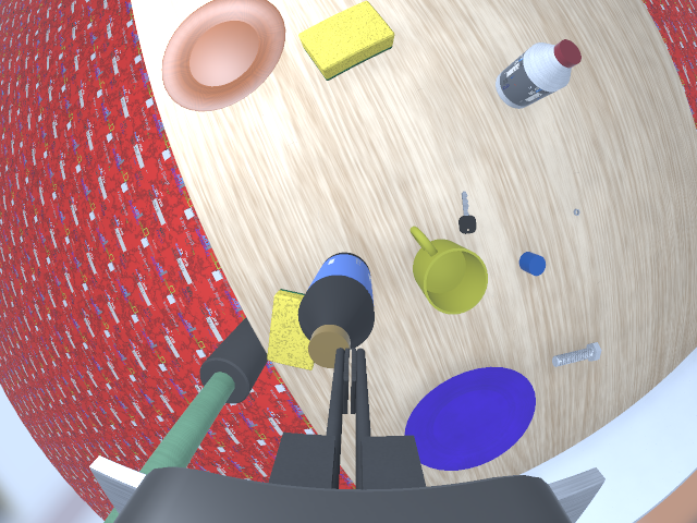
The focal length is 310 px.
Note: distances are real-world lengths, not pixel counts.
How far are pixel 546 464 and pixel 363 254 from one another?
618 mm

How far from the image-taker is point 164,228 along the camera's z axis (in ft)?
4.119

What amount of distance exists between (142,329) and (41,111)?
166.0 centimetres

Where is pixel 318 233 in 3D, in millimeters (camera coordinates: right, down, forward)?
(-40, -37, 408)

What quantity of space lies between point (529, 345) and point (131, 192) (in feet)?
5.399

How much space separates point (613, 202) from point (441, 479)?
60.7 centimetres

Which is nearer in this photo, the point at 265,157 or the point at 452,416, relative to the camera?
the point at 265,157

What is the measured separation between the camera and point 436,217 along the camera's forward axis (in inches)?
15.60

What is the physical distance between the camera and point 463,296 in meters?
0.371

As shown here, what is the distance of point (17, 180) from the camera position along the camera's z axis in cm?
123.7

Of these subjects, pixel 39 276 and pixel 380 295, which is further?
pixel 39 276

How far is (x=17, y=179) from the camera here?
1.235 metres

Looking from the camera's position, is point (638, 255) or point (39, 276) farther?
point (39, 276)

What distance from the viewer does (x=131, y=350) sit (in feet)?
4.616

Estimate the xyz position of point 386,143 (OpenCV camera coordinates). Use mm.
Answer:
(49, -154, 380)

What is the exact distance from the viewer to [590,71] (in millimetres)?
331

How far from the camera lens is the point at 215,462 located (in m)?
1.546
